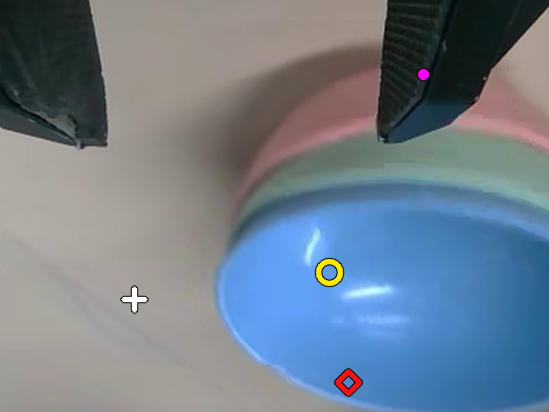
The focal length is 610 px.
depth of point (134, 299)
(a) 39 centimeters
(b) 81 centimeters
(a)
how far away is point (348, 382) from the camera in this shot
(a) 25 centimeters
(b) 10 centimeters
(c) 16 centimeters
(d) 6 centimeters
(a)
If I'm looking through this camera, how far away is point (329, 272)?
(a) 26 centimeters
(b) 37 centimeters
(a)
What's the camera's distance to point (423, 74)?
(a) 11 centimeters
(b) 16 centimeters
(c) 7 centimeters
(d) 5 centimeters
(c)
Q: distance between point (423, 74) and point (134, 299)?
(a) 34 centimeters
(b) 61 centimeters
(a)
